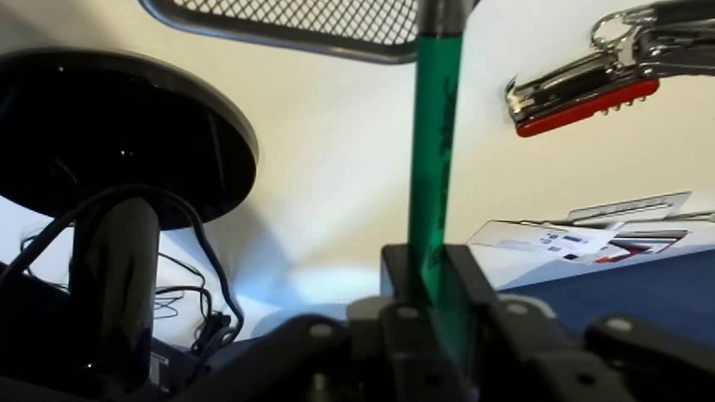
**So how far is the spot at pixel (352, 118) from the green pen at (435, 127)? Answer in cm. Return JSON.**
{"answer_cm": 26.3}

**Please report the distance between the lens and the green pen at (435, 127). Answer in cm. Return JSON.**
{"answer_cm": 14.8}

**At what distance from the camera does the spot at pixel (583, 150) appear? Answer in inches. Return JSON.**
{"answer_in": 18.8}

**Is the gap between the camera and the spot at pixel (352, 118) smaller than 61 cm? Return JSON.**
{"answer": true}

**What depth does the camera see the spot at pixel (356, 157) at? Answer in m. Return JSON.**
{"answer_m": 0.447}

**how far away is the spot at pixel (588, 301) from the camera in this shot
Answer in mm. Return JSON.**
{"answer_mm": 711}

